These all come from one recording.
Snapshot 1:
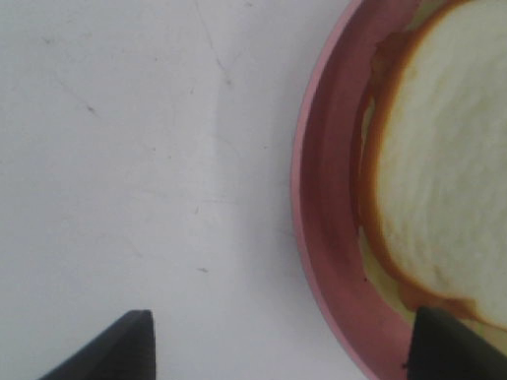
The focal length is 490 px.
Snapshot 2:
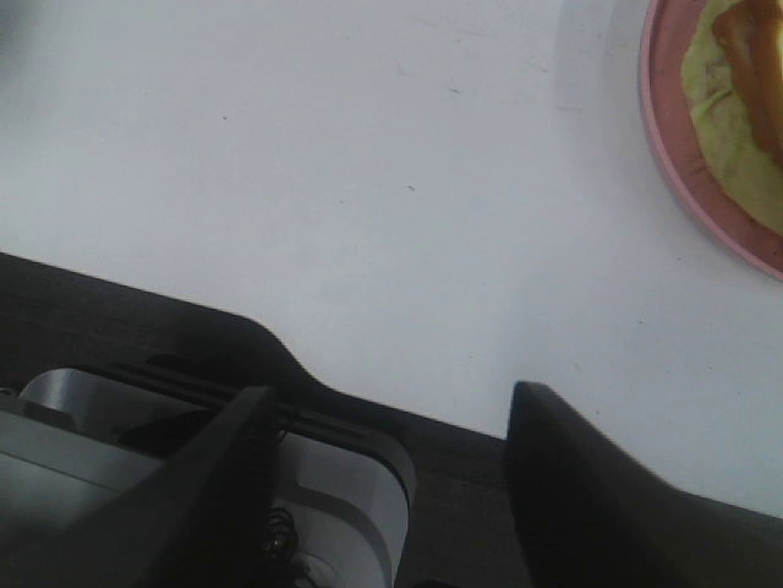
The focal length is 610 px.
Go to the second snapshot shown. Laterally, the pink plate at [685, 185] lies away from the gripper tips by 14 centimetres to the right.
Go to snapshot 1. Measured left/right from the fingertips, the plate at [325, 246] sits 2 centimetres to the right.
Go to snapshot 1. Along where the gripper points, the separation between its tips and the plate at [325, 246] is 8 centimetres.
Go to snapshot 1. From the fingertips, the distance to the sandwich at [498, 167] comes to 9 centimetres.
